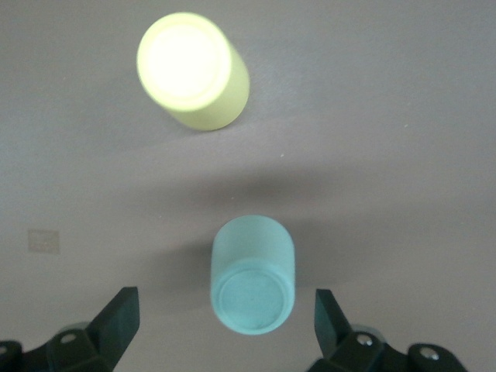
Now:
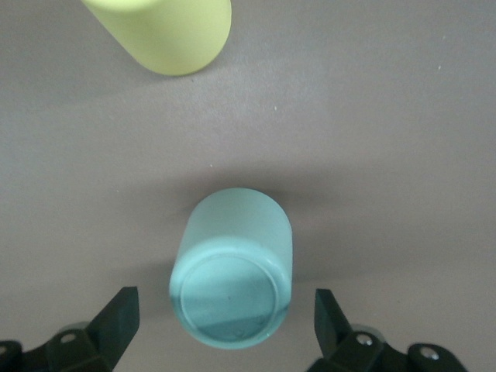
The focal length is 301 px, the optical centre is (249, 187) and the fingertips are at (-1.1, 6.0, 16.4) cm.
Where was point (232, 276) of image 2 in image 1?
[253, 285]
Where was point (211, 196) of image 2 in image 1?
[232, 221]
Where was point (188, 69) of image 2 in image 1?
[217, 126]
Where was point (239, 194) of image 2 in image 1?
[254, 221]
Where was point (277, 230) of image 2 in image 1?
[283, 249]
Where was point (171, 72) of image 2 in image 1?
[204, 128]
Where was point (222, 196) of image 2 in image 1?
[241, 223]
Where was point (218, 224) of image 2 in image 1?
[241, 248]
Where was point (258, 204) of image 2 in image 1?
[268, 229]
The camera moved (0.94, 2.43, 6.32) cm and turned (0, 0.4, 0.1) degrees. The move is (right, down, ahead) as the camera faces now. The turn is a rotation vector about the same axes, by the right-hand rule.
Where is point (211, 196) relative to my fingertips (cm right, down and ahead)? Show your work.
In image 1: (232, 221)
Lens distortion: small
With the camera's turn undone = (232, 221) rotated by (0, -0.4, -0.1) degrees = (230, 221)
Shift in y = 221 − 196 = 25 px
Pixels from centre = 221 − 187 = 34 px
Depth = (focal length × move down − pixels from centre × move ahead) / shift = (301 × 2.43 − 34 × 6.32) / 25 = (731.43 − 214.88) / 25 = 516.55 / 25 = 20.7 cm
Right of the camera = (x − centre x) × depth / focal length = (211 − 249) × 20.7 / 301 = -2.6 cm
Down from the camera = (y − centre y) × depth / focal length = (196 − 187) × 20.7 / 301 = 0.6 cm
Offset = (right, down, depth) − fingertips = (-2.6, 0.6, 20.7) − (-1.1, 6.0, 16.4) = (-1.5, -5.4, 4.3) cm
Between the fingers? no
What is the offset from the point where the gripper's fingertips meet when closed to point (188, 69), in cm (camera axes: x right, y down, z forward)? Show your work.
In image 1: (217, 126)
Lens distortion: small
With the camera's turn undone = (217, 126) rotated by (0, -0.4, -0.1) degrees = (215, 126)
Shift in y = 126 − 69 = 57 px
Pixels from centre = 126 − 187 = -61 px
Depth = (focal length × move down − pixels from centre × move ahead) / shift = (301 × 2.43 − (-61) × 6.32) / 57 = (731.43 − (-385.52)) / 57 = 1116.95 / 57 = 19.6 cm
Right of the camera = (x − centre x) × depth / focal length = (188 − 249) × 19.6 / 301 = -4.0 cm
Down from the camera = (y − centre y) × depth / focal length = (69 − 187) × 19.6 / 301 = -7.7 cm
Offset = (right, down, depth) − fingertips = (-4.0, -7.7, 19.6) − (-1.1, 6.0, 16.4) = (-2.9, -13.7, 3.2) cm
Between the fingers? no
